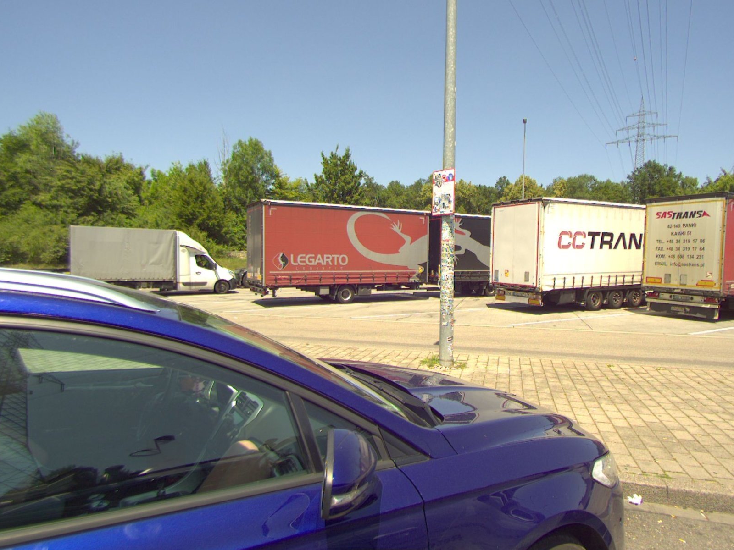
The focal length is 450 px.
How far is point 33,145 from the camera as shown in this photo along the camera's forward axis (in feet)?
133

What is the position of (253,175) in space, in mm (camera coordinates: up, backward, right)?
(9369, -44916, -11040)

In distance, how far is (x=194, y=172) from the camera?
43.4m

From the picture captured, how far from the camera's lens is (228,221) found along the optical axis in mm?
42031

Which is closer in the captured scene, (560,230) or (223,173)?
(560,230)

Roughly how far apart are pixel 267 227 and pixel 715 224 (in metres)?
15.2

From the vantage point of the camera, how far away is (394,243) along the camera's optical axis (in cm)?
2024

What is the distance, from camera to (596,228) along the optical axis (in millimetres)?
16953

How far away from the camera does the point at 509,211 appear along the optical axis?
16680 mm

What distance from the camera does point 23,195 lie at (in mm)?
44338

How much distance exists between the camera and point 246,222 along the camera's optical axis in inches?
756

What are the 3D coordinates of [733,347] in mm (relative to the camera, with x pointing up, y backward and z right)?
(-1462, -9084, 7673)

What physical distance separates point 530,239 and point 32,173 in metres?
50.0

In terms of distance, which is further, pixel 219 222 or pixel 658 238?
pixel 219 222

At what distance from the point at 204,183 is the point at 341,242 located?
2442 cm

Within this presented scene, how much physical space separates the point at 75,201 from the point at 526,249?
36.2 m

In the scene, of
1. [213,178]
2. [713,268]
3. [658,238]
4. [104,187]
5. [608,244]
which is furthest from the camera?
[213,178]

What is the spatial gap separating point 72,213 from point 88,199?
1800 millimetres

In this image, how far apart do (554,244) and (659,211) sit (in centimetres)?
370

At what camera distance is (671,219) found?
15.0 m

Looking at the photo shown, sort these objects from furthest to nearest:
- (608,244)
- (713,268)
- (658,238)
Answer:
(608,244) → (658,238) → (713,268)

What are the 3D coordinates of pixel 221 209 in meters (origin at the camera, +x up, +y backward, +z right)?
(6.29, -45.61, -14.35)

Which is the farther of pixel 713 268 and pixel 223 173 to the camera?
pixel 223 173
